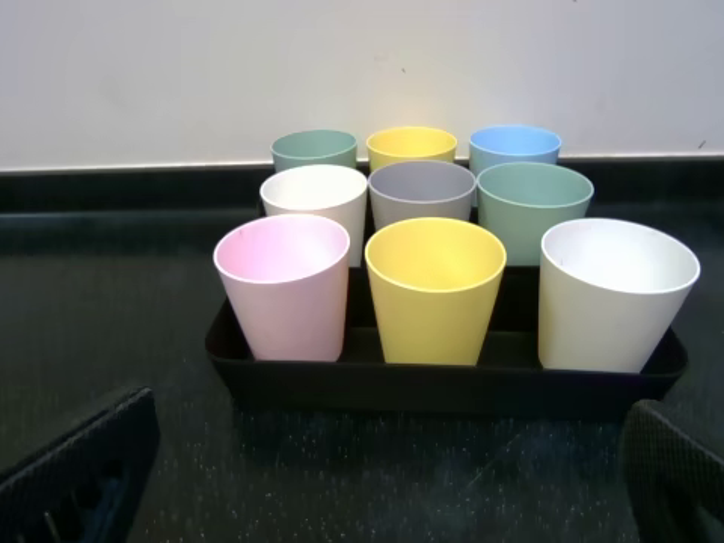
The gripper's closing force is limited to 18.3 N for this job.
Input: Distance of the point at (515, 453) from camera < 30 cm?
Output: yes
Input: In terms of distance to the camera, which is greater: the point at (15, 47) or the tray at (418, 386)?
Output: point at (15, 47)
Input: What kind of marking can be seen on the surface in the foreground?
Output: Small pale specks
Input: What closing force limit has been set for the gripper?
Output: The gripper's closing force is limited to 18.3 N.
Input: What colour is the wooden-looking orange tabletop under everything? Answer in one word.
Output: Black
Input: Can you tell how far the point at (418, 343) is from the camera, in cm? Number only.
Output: 26.0
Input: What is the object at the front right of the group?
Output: A white cup
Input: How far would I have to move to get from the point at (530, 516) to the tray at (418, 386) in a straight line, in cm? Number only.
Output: 8.1
